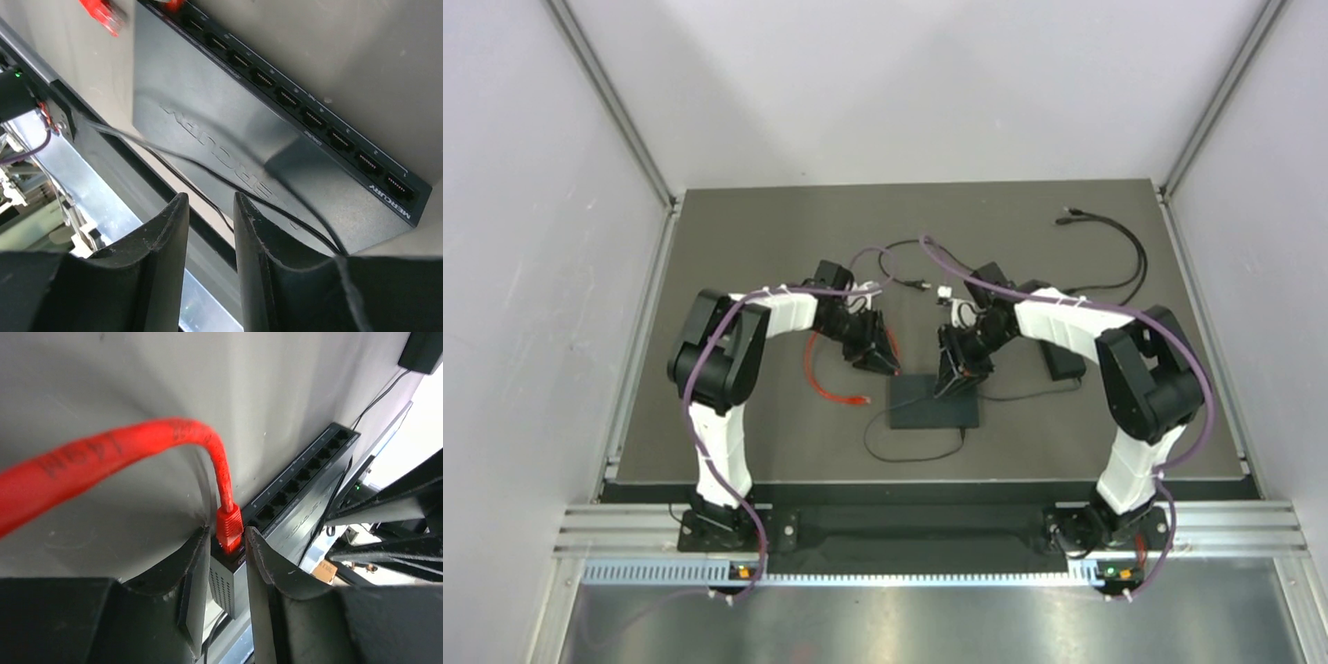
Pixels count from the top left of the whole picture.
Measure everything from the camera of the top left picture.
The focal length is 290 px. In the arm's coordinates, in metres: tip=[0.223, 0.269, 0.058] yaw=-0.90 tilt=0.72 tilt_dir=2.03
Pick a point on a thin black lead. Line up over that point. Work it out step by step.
Thin black lead: pixel (167, 154)
Spot straight below the gripper: (236, 175)
Gap right in the picture ≈ -0.062 m
Gap up in the picture ≈ -0.020 m (measured in the arm's xy plane; from this camera angle, the point appears above the landing spot)
Picture right, in the arm's axes = (cos(yaw), sin(yaw)) = (cos(-0.90), sin(-0.90)) = (0.622, -0.783)
Picture up, in the arm's axes = (-sin(yaw), cos(yaw)) = (0.783, 0.622)
Move = gap right × picture right + gap up × picture up = -0.062 × (0.622, -0.783) + (-0.020) × (0.783, 0.622) = (-0.054, 0.036) m
Goal = tip + move = (0.223, 0.269) + (-0.054, 0.036) = (0.169, 0.305) m
Distance to move = √((-0.054)² + 0.036²) = 0.065 m
Lined up before moving (within 0.02 m)? 0.065 ≥ 0.02, so no
